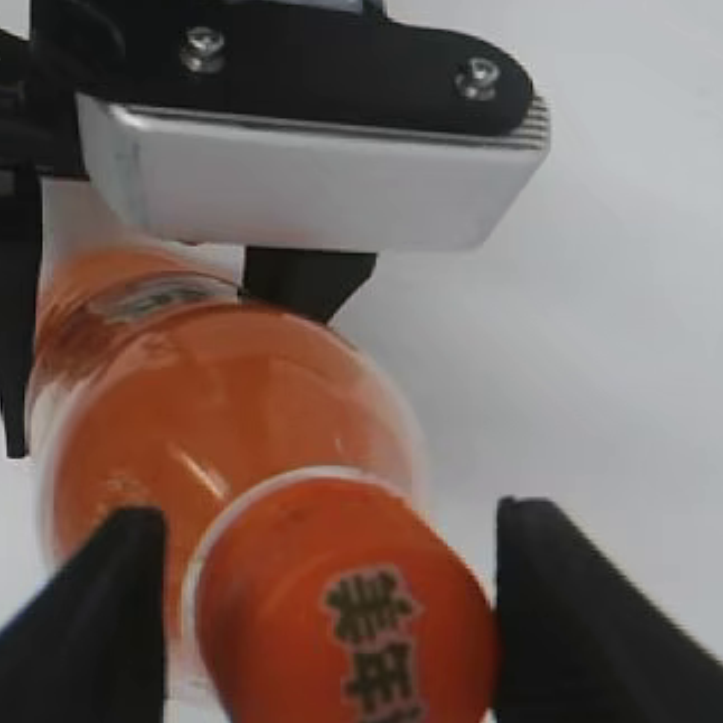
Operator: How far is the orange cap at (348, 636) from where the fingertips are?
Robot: 1.4 centimetres
